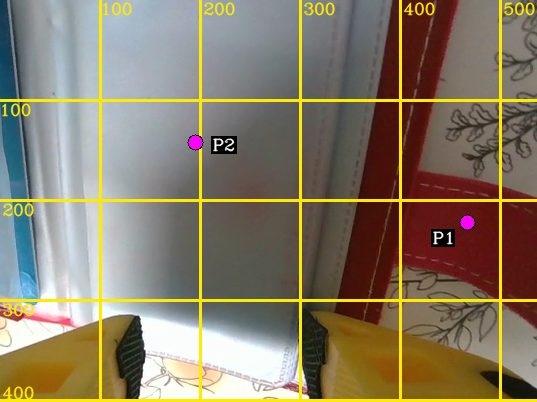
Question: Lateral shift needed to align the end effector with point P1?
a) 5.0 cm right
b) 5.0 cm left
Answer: a

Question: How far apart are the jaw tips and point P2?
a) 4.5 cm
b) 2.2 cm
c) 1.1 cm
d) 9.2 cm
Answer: a

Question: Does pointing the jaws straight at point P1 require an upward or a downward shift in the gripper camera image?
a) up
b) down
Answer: a

